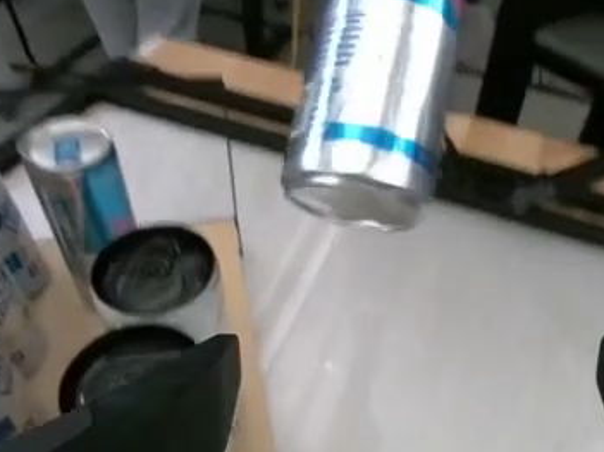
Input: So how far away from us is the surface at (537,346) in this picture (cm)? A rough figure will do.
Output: 46 cm.
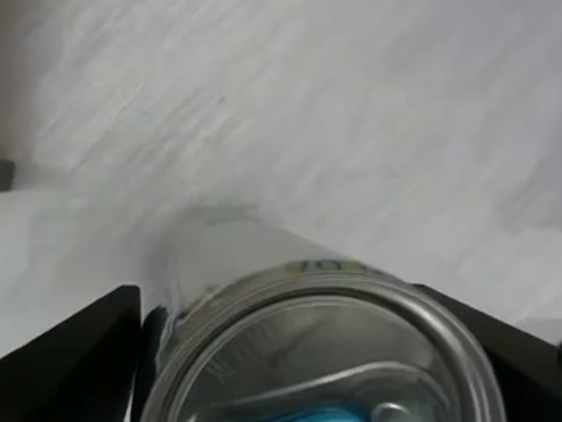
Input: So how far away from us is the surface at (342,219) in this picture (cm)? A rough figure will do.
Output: 21 cm.
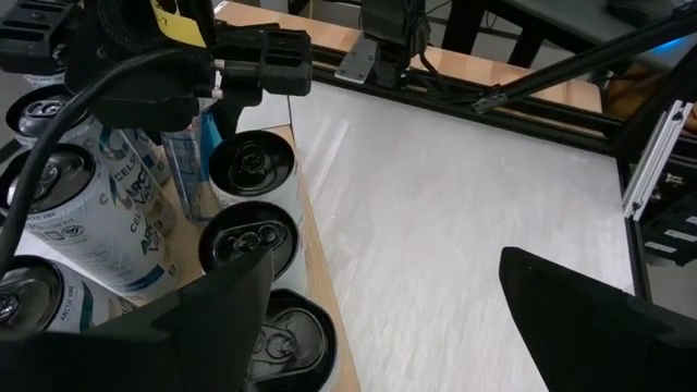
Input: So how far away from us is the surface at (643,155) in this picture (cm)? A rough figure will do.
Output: 46 cm.
